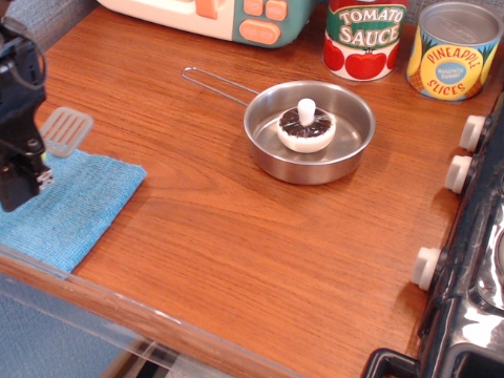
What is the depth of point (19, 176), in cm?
38.4
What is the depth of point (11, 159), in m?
0.372
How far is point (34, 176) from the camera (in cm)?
36.7
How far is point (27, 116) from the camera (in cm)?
37.3
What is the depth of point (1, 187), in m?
0.386
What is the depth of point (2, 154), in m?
0.370
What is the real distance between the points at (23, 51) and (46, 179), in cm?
7.3
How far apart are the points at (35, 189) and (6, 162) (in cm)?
4.5
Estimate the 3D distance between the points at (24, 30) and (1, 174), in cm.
8.4
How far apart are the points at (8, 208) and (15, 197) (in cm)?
1.4
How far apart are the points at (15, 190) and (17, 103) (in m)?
0.058
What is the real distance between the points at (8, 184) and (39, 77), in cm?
6.6
